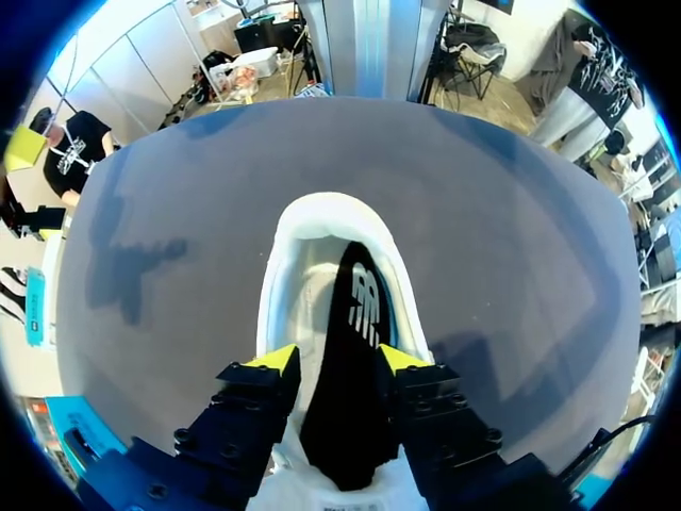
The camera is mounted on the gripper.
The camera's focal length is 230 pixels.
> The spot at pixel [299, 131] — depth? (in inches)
Roughly 10 in from the viewpoint.
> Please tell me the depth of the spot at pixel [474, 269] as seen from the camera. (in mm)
Close to 195 mm.
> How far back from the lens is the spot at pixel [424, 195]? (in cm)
Depth: 22 cm.
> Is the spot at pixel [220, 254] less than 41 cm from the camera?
yes
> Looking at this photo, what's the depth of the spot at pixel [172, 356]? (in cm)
Depth: 19 cm.
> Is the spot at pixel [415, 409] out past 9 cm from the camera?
no
